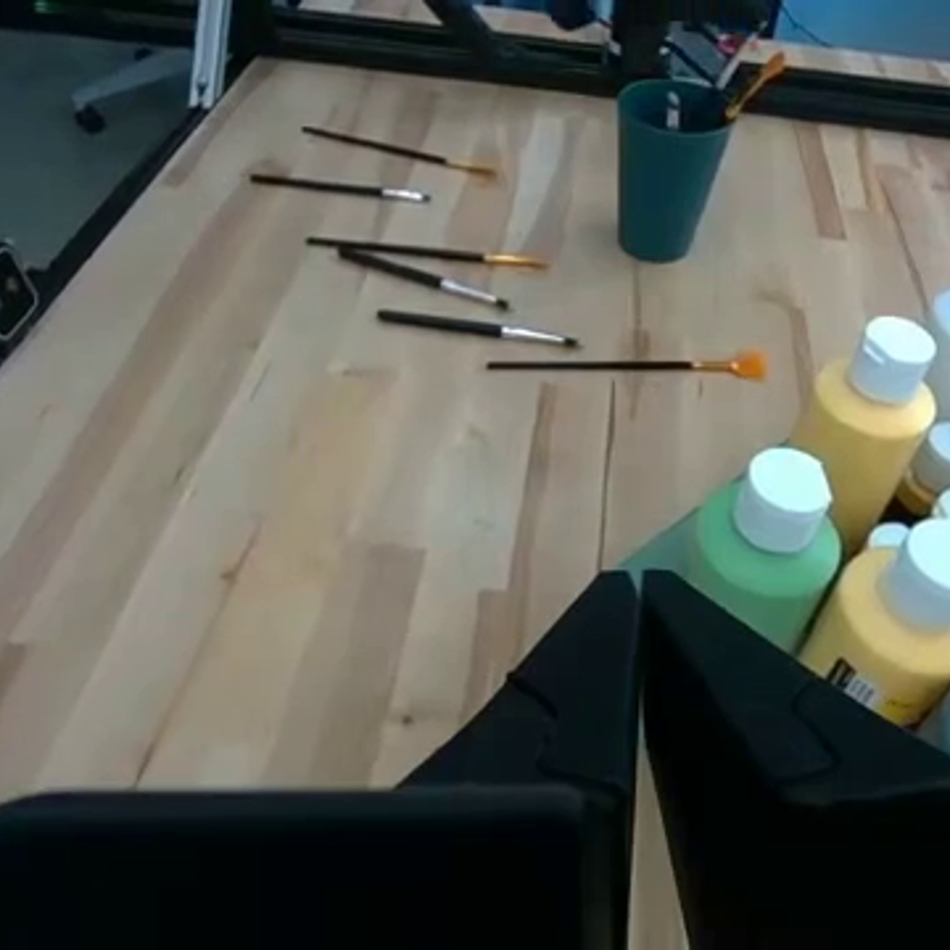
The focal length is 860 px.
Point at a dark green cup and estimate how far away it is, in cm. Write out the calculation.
Location: (668, 159)
Opposite edges: (674, 80), (674, 259)
Size in the image = 259 - 80 = 179 px
Actual size ≈ 12.0 cm
Depth = focal length · actual size / size in the image = 860 · 12.0 / 179 = 57.7 cm
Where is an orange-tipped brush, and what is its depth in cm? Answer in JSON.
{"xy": [745, 365], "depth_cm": 55.6}
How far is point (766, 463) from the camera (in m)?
0.270
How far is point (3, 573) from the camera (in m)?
0.407
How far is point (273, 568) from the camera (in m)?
0.423
